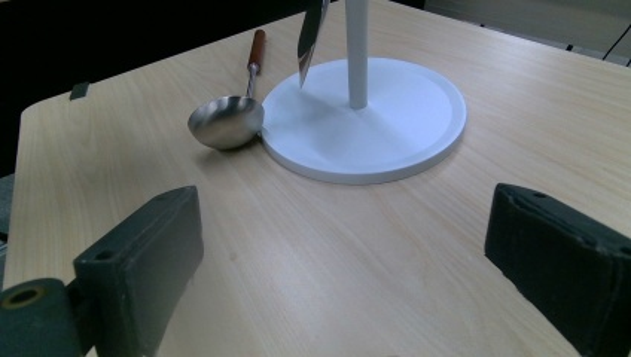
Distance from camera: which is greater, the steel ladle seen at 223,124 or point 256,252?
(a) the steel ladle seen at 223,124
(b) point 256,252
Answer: a
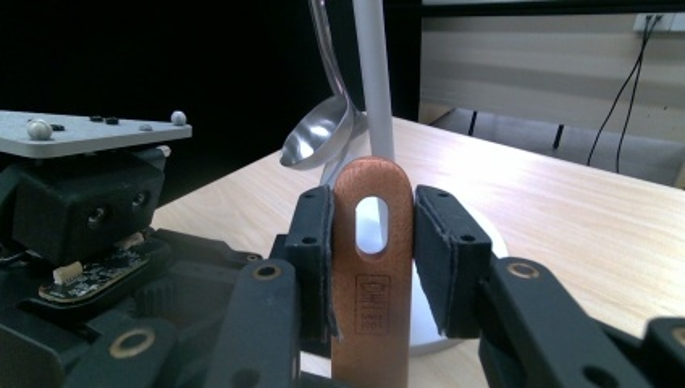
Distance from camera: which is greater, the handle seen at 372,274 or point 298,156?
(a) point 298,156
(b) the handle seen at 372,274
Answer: a
